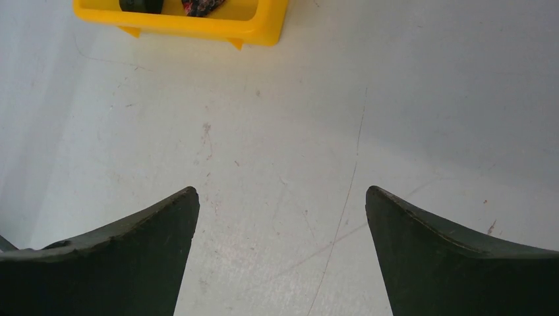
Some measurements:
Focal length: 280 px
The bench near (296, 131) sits 283 mm from the camera.
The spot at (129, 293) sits 83 mm from the camera.
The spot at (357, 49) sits 268 mm from the camera.
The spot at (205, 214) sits 311 mm from the camera.
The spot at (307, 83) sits 282 mm from the camera.
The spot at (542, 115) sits 217 mm from the camera.
